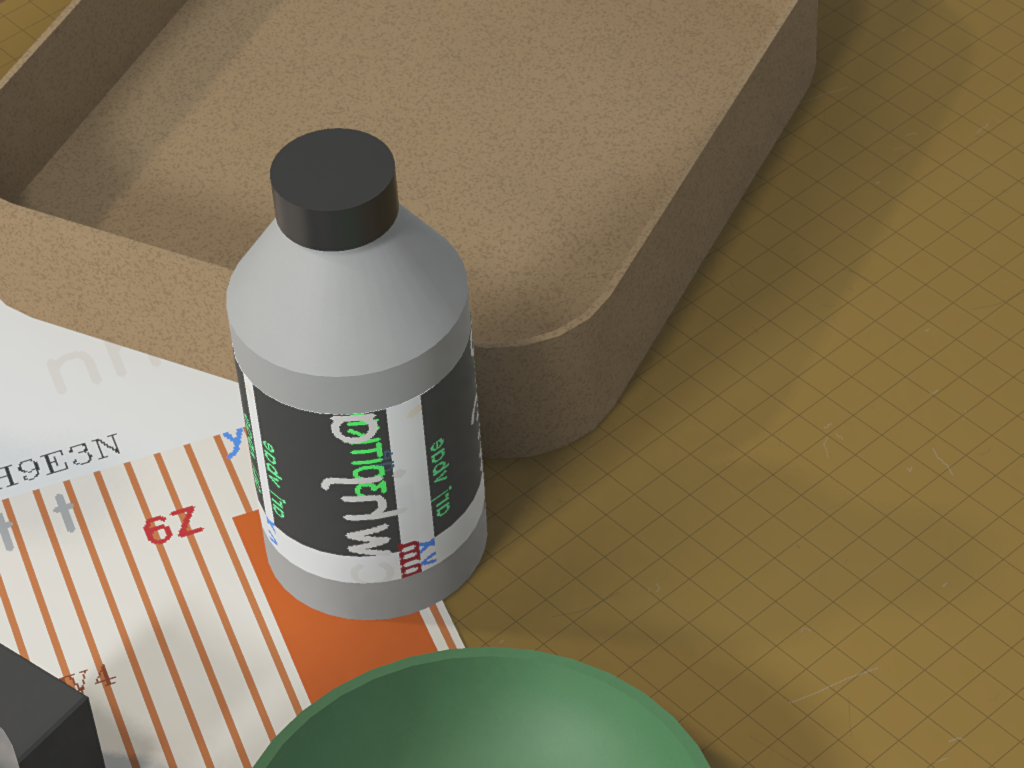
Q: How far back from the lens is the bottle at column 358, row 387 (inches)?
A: 27.5 inches.
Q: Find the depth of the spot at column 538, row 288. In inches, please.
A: 33.2 inches.
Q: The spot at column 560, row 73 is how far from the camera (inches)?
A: 35.9 inches.
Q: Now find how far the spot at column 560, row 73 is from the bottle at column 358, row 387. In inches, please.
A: 9.5 inches.
